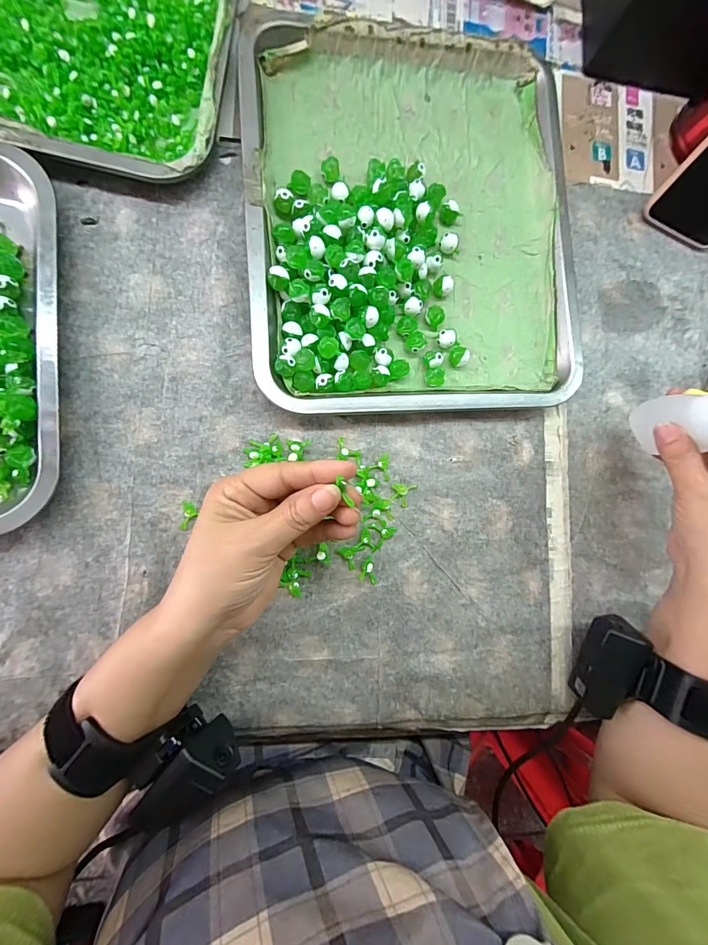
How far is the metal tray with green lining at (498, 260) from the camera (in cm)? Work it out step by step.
Endpoints: (405, 24), (405, 413)
Actual span: about 30.9 cm
Span in the image = 413 - 24 = 389 px
Focal length: about 370 px
Depth = focal length * actual span / span in the image = 370 * 30.9 / 389 = 29.4 cm
